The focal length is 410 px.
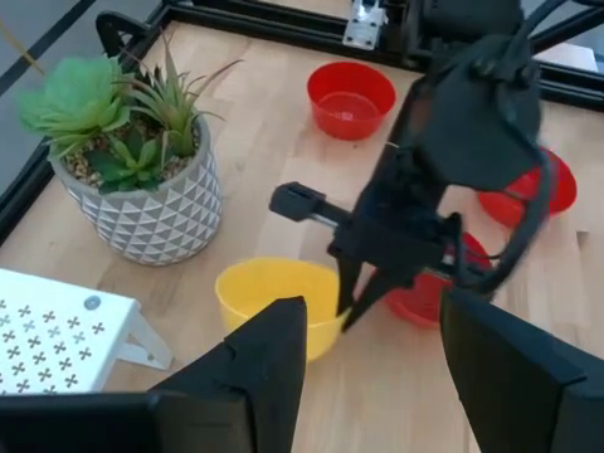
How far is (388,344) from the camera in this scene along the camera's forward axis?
1.304ft

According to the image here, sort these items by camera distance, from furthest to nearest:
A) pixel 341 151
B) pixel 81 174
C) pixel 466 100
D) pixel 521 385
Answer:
pixel 341 151, pixel 81 174, pixel 466 100, pixel 521 385

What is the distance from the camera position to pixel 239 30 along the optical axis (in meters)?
0.660

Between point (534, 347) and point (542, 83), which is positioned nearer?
point (534, 347)

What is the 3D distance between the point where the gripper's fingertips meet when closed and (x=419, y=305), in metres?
0.334

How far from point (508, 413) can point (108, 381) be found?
379 millimetres

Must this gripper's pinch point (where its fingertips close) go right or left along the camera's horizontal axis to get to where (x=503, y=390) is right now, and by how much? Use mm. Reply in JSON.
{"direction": "right", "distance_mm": 18}

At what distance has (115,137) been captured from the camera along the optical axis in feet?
1.098

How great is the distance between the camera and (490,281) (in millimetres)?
278

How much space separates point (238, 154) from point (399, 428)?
0.361 m

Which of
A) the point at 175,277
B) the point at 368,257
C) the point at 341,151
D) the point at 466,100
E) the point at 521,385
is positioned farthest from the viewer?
the point at 341,151

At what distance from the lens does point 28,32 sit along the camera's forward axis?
1981 mm

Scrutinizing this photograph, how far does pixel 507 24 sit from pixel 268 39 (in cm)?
47.8

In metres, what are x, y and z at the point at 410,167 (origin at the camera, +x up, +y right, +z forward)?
(0.040, 0.075, 0.275)

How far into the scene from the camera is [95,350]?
9.88 inches

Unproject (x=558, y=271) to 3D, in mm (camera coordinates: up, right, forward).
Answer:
(-52, 298, 450)

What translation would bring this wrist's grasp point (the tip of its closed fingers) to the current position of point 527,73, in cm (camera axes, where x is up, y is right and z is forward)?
(9.6, 9.4, 8.5)

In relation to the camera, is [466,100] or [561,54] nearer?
[466,100]

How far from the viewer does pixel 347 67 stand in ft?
1.904

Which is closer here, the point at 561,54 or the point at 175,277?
the point at 175,277

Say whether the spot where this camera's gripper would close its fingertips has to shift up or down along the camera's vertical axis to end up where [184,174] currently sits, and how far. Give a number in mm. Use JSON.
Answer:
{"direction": "up", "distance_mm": 63}

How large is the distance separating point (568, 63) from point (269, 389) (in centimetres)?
82.2

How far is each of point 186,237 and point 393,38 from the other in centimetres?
45.3

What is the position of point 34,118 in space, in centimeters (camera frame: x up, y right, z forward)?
(8.5, -21.0, 33.5)

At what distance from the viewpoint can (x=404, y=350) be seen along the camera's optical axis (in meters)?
0.394

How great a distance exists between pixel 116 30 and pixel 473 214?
571 millimetres

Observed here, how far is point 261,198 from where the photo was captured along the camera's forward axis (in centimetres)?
48.8
